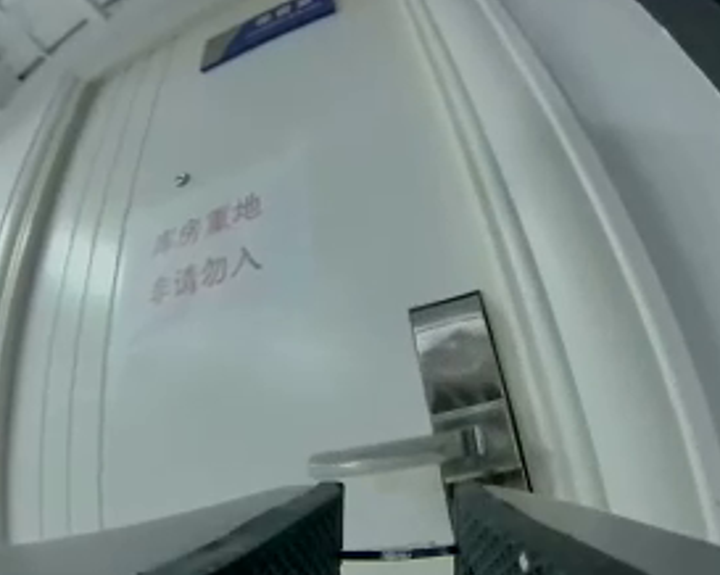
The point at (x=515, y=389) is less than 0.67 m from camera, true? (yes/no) Yes.
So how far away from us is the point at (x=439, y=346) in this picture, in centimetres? 34.6
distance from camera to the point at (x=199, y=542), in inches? 2.5
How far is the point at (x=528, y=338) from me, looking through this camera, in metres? 0.295
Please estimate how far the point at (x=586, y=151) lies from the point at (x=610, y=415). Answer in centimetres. 22.6
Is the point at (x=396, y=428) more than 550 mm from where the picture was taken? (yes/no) No.
